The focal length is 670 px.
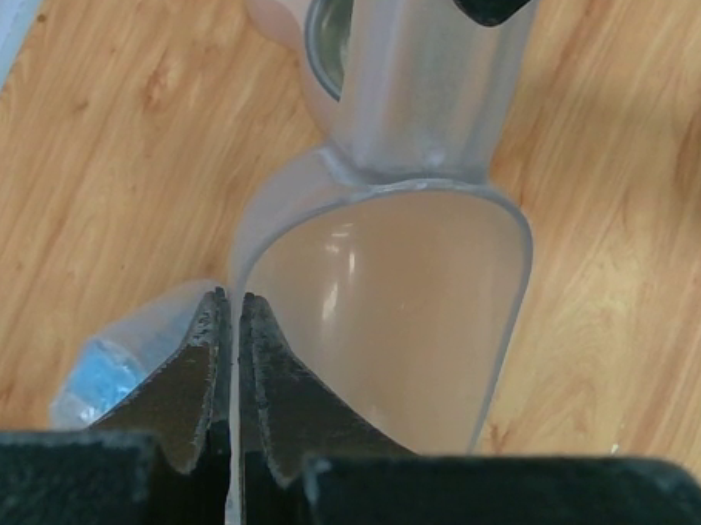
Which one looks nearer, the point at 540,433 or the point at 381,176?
the point at 381,176

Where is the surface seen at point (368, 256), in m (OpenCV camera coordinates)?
(0.003, -0.001, 0.142)

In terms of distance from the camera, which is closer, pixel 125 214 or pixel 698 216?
pixel 698 216

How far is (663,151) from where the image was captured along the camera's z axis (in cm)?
48.2

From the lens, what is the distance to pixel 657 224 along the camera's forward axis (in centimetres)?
47.8

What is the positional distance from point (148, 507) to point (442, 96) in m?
0.091

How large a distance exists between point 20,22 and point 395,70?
1.940 feet

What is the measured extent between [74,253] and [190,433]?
0.508 m

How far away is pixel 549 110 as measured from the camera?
49.6 centimetres

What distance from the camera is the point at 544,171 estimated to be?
0.492 metres

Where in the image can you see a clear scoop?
(387, 300)

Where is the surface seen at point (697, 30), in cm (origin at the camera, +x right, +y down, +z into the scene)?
(23.4, -16.0, 48.9)

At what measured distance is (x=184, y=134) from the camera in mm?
533

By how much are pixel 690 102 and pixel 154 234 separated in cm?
39.8

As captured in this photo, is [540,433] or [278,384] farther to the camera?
[540,433]

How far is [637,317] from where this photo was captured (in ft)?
1.551

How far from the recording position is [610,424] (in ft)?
1.533

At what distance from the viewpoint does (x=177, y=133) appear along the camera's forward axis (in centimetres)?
53.4
